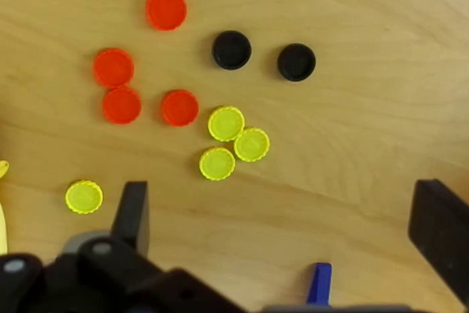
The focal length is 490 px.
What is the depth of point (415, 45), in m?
0.414
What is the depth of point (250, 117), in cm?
42.7
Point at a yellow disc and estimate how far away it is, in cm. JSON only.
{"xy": [228, 118], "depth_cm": 42.0}
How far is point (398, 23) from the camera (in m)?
0.404
